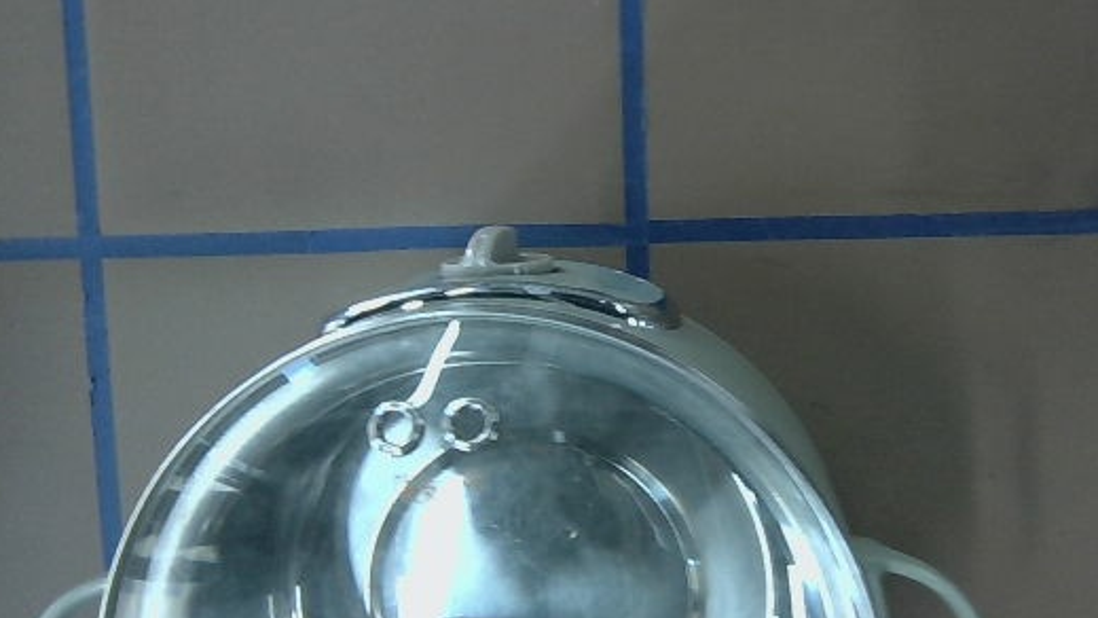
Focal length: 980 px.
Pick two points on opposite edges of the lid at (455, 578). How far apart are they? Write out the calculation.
Actual span ≈ 22.8 cm
Edges: (113, 578), (859, 578)
Span in pixels = 859 - 113 = 746 px
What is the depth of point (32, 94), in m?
0.422
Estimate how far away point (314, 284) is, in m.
0.426
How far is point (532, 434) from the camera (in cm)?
37.4
